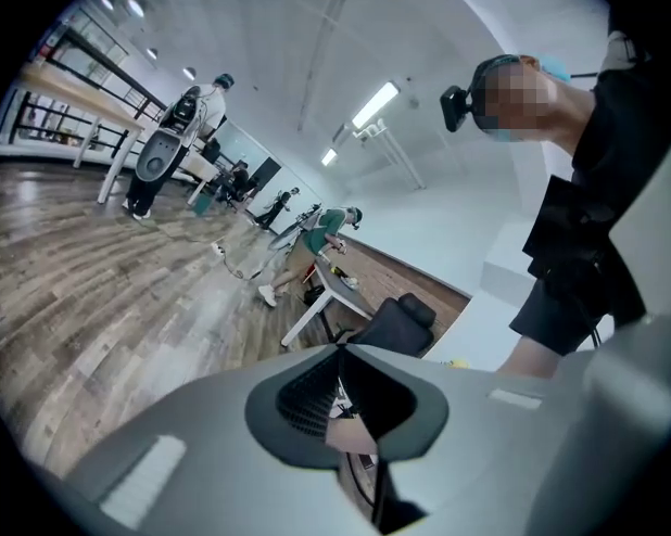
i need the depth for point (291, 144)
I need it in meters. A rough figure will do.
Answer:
Maybe 4.50 m.
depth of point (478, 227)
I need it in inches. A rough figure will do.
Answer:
51 in.
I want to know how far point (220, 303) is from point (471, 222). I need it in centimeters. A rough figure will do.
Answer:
I get 255 cm.
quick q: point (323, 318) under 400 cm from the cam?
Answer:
Yes.
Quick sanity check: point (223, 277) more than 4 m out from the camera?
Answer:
No.
